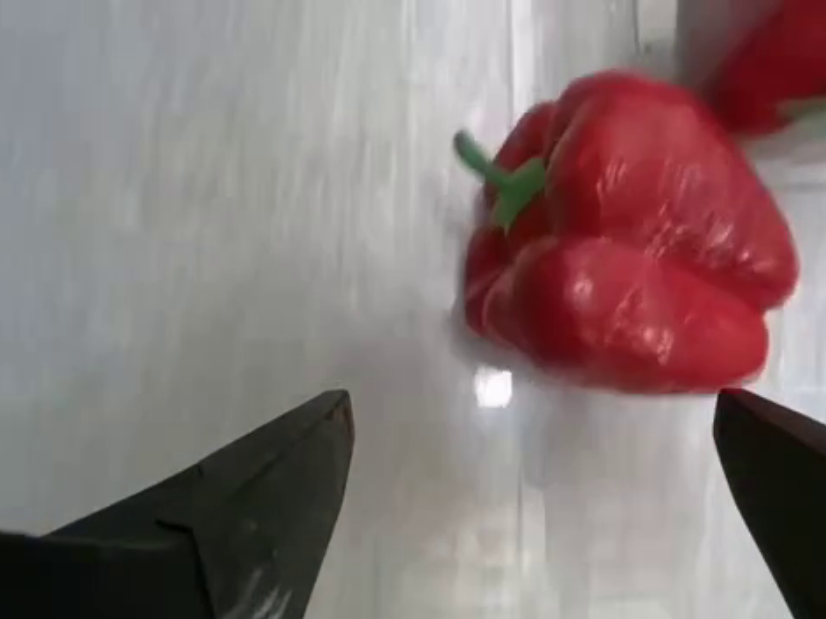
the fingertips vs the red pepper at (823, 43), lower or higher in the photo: lower
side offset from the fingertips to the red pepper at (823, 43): 6.3 centimeters right
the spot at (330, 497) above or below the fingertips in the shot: below
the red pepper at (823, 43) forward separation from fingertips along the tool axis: 3.9 centimeters
